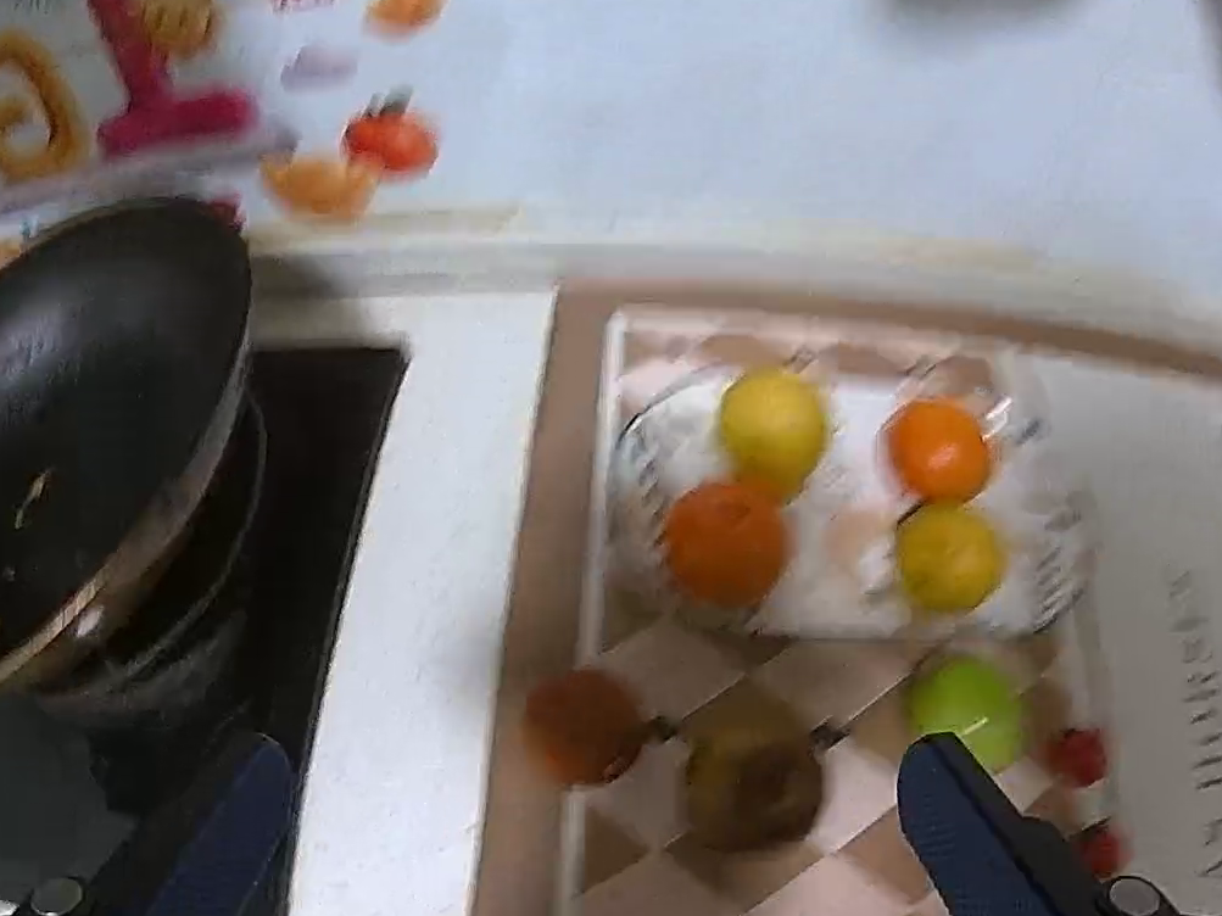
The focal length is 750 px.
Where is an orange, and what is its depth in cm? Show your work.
Location: (723, 541)
Endpoints: (662, 544), (787, 544)
Span in the image = 787 − 662 = 125 px
Actual span ≈ 5.9 cm
Depth = focal length × actual span / span in the image = 750 × 5.9 / 125 = 35.4 cm
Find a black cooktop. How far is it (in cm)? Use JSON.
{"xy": [39, 799], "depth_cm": 32.6}
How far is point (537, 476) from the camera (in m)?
0.423
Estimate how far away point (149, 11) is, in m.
0.312
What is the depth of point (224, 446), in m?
0.298
